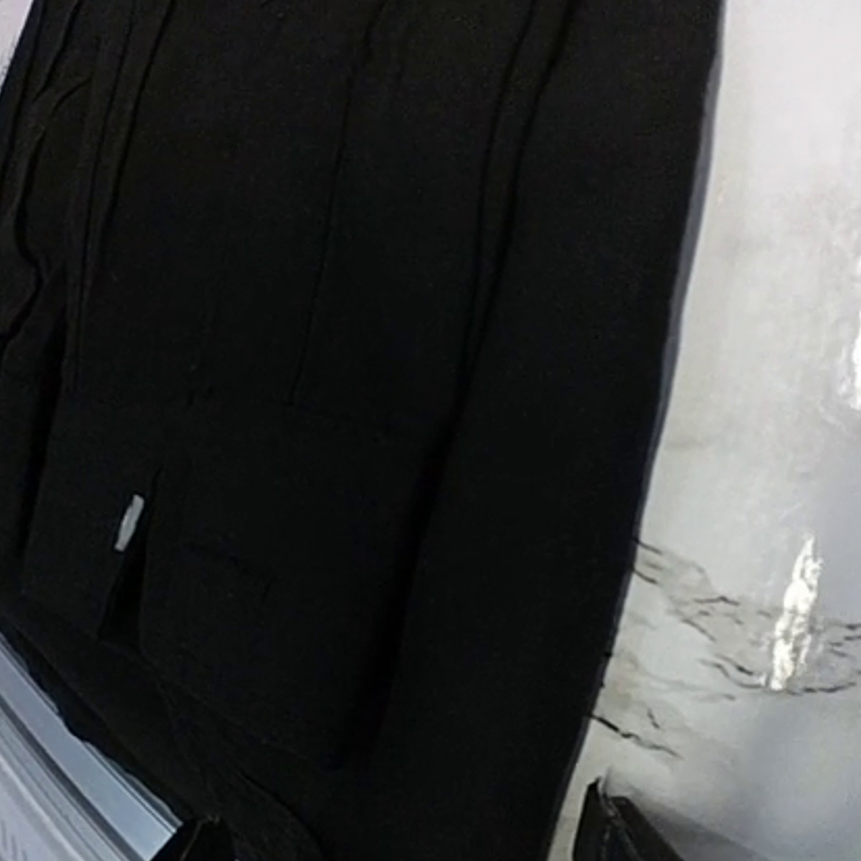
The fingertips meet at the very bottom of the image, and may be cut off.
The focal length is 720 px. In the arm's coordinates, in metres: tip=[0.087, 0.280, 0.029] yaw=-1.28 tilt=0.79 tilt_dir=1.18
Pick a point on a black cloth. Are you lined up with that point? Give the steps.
Black cloth: at (292, 433)
Going straight down, the gripper lands at: (456, 821)
Error right in the picture ≈ -0.029 m
Error up in the picture ≈ 0.062 m
Picture right, in the arm's axes = (cos(yaw), sin(yaw)) = (cos(-1.28), sin(-1.28)) = (0.287, -0.958)
Picture up, in the arm's axes = (-sin(yaw), cos(yaw)) = (0.958, 0.287)
Move = error right × picture right + error up × picture up = -0.029 × (0.287, -0.958) + 0.062 × (0.958, 0.287) = (0.051, 0.046) m
Goal = tip + move = (0.087, 0.280) + (0.051, 0.046) = (0.138, 0.326) m
Distance to move = √(0.051² + 0.046²) = 0.069 m
Lined up (within 0.02 m)? 0.069 ≥ 0.02, so no
